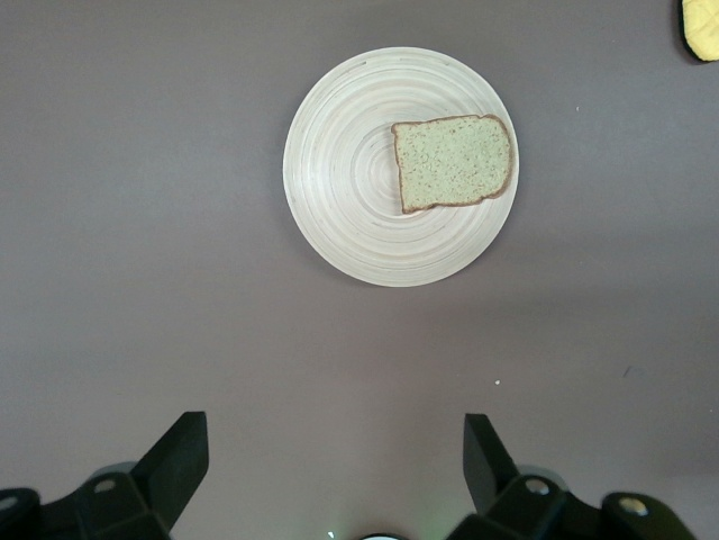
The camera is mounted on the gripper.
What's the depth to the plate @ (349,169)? 0.592 metres.
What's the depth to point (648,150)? 0.579 metres.
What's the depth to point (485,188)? 0.551 metres.
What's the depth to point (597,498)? 0.666 metres.
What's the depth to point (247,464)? 0.681 metres.
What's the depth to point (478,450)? 0.130 metres.
